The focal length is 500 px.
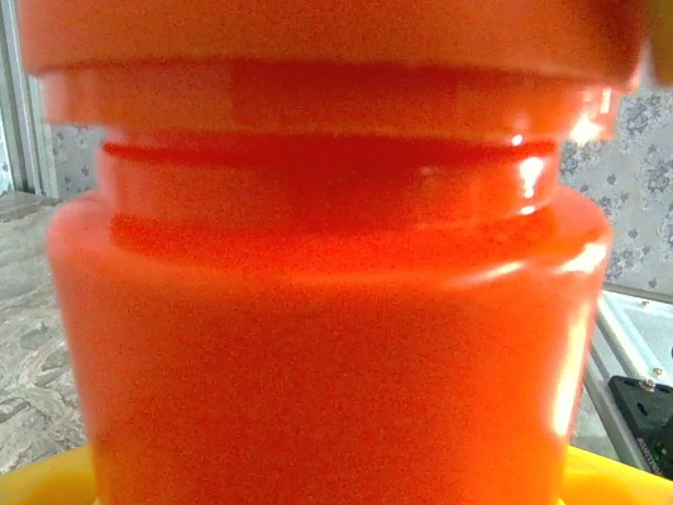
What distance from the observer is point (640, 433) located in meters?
0.445

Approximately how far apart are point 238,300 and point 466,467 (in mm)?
29

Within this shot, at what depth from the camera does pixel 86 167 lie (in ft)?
2.277

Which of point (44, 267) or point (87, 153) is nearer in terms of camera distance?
point (44, 267)

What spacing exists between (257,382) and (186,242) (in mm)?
15

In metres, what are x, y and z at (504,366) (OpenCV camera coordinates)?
(0.016, 0.011, 0.048)

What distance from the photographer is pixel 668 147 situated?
61.6 cm

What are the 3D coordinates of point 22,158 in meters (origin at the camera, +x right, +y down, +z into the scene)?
(-0.432, -0.129, 0.666)

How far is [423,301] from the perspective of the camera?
44mm

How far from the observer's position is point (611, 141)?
61.8 cm

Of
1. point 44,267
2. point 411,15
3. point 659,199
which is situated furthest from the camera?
point 659,199

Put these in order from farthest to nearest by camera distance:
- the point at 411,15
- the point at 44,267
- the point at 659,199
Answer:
the point at 659,199
the point at 44,267
the point at 411,15

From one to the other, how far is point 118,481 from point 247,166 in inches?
1.49

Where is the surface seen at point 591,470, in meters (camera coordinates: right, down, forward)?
(0.037, 0.032, 0.072)

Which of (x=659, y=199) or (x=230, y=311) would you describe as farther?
(x=659, y=199)

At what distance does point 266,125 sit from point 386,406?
2.8 centimetres

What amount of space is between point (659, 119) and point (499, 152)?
0.681 m

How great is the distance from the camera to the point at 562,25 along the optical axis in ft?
0.147

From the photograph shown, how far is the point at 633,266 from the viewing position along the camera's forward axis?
2.258 ft

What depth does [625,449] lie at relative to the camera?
1.426ft

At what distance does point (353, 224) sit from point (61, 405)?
0.399m

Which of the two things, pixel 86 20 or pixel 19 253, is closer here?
pixel 86 20

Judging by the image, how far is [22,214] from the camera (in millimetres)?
589
